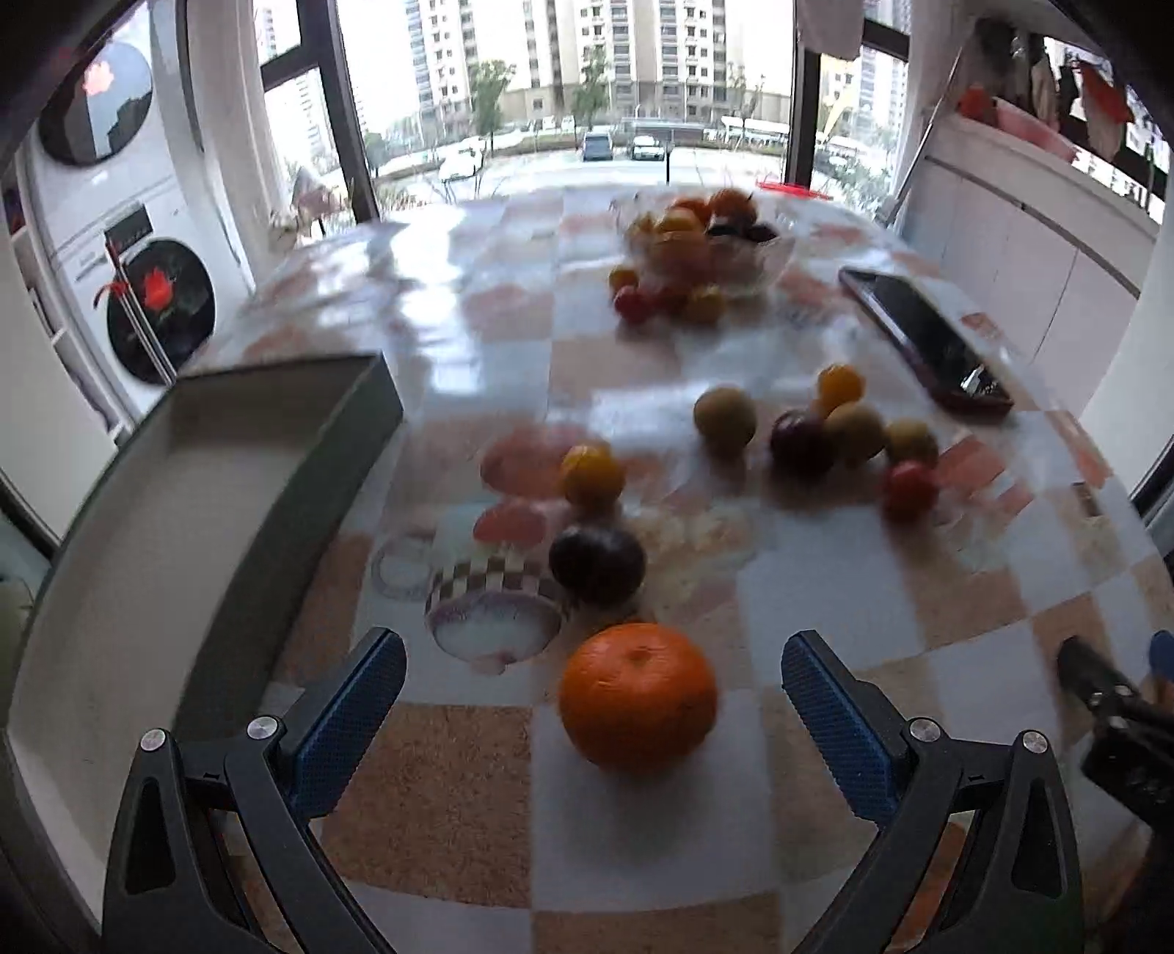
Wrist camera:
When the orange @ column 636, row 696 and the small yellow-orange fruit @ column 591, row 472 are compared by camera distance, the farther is the small yellow-orange fruit.
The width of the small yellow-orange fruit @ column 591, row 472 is 2.2 centimetres.
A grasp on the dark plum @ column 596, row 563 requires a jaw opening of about 2.8 centimetres.
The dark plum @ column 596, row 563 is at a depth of 12.9 centimetres.
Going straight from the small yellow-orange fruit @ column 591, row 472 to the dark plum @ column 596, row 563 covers 3.6 centimetres.
